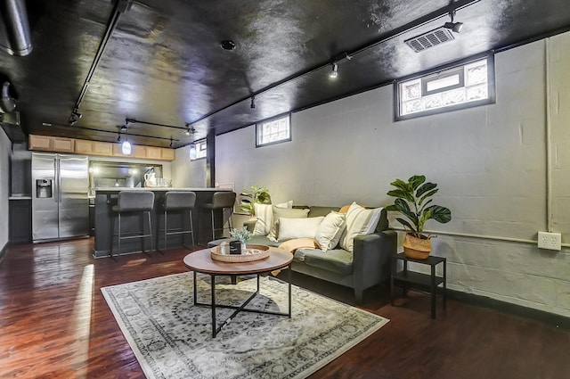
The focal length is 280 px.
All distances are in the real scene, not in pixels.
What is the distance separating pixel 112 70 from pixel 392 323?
3676 millimetres

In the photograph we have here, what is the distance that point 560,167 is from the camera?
2.26 metres

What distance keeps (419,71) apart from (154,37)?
2666 millimetres

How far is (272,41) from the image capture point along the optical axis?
248 centimetres

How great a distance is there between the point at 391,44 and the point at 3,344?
382 cm

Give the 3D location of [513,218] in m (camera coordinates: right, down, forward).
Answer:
(2.03, 0.25, 2.49)

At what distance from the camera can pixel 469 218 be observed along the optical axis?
2.74 m

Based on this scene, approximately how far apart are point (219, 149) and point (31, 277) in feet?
12.6

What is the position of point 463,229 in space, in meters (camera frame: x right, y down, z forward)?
(1.76, 0.40, 2.77)

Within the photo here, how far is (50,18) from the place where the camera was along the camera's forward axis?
81.7 inches

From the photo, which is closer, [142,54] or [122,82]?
[142,54]

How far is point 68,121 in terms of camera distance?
5.13 meters

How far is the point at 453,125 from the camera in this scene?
2.84 meters

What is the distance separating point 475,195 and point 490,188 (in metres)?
0.14

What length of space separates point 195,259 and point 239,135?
150 inches

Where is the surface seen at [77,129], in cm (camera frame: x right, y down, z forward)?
(-425, -123, 577)

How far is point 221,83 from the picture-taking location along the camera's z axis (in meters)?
3.43

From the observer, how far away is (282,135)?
486cm

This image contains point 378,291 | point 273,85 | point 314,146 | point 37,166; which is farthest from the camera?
point 37,166

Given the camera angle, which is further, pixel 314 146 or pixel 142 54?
pixel 314 146

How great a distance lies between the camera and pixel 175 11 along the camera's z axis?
2.03m

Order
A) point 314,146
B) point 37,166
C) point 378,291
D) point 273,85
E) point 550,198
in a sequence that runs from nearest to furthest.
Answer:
point 550,198 → point 378,291 → point 273,85 → point 314,146 → point 37,166

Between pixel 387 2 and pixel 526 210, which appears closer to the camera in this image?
pixel 387 2
